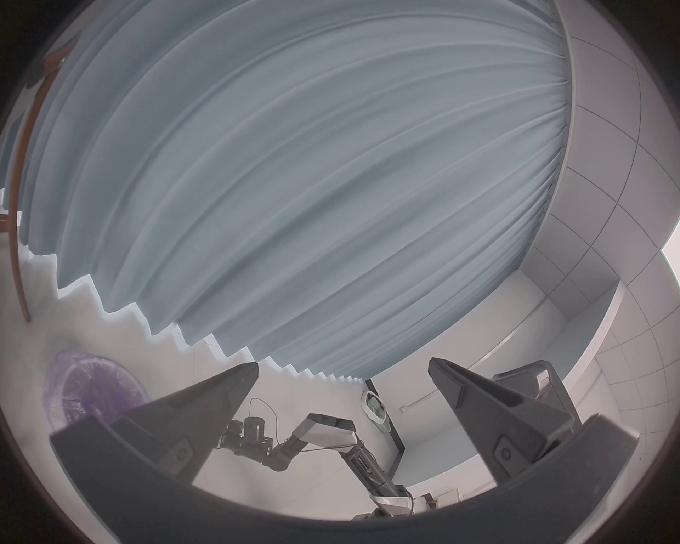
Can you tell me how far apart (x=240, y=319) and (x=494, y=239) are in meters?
1.573

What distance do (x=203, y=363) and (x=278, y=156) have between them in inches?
35.13

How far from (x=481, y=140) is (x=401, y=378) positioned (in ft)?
7.944

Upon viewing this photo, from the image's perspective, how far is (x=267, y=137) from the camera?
331 millimetres

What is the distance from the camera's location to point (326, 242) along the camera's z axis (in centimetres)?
51.8

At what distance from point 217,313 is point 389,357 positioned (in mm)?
1797

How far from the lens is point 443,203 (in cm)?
61.4

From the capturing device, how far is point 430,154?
47.0cm

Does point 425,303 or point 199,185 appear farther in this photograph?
point 425,303

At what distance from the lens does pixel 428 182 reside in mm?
492

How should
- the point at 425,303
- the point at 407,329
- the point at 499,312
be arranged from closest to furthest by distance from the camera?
the point at 425,303
the point at 407,329
the point at 499,312

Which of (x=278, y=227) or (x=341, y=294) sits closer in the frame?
(x=278, y=227)

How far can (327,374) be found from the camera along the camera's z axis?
1.493m

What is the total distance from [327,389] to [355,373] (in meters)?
0.522

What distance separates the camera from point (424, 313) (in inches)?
52.95

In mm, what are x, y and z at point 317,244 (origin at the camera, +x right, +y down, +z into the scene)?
(-68, -83, 519)

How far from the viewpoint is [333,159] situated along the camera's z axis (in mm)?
383

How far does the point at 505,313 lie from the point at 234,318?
8.721 ft

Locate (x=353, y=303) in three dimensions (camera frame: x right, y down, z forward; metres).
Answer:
(0.059, 0.140, 0.828)

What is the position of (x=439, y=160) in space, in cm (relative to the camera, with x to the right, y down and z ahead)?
(30.7, -34.7, 47.0)

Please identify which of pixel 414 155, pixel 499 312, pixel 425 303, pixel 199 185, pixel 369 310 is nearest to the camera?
pixel 199 185

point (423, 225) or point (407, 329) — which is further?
point (407, 329)

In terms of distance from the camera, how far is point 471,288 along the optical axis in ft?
4.718
